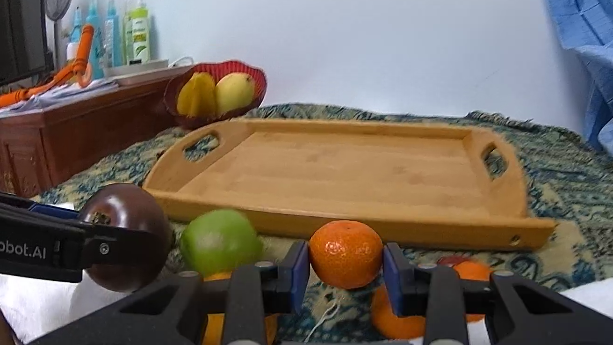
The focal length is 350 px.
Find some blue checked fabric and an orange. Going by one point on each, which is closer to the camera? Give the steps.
Blue checked fabric: at (609, 9), depth ~ 55.3 cm
Orange: at (344, 250), depth ~ 13.3 cm
Depths: 13.3 < 55.3
Answer: orange
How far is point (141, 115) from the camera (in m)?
0.64
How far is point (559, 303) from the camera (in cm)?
6.8
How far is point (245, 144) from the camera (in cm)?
46.2
